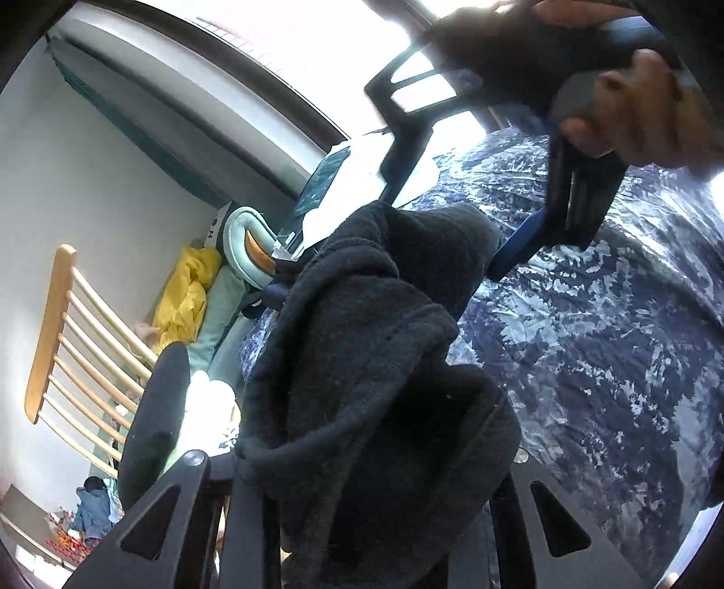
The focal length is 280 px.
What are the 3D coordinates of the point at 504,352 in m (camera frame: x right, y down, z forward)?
(0.112, 0.033, 0.187)

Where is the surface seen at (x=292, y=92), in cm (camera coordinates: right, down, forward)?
(-19.1, -64.8, 62.8)

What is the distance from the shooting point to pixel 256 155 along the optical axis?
0.813 meters

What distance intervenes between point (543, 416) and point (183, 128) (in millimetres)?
1204

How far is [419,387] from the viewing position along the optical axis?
71 millimetres

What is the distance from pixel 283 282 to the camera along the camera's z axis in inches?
22.29

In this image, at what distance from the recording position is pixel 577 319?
15.3 cm

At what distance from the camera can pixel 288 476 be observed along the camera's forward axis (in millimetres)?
61

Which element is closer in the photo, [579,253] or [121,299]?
[579,253]

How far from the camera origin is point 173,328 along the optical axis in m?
0.884

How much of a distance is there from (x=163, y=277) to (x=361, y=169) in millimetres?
1136

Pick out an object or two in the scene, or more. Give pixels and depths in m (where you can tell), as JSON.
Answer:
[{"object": "yellow garment", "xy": [186, 299], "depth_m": 0.870}, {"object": "black knitted garment", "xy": [362, 340]}, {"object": "blue-and-white patterned cover", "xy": [588, 340], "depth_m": 0.139}, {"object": "wooden chair", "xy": [59, 326]}]

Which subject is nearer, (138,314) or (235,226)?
(235,226)

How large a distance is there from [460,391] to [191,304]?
0.994 metres

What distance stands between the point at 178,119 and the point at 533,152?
110.7cm

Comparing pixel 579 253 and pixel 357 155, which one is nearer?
pixel 579 253

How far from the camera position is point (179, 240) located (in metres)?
1.122

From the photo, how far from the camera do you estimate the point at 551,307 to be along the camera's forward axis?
0.175m
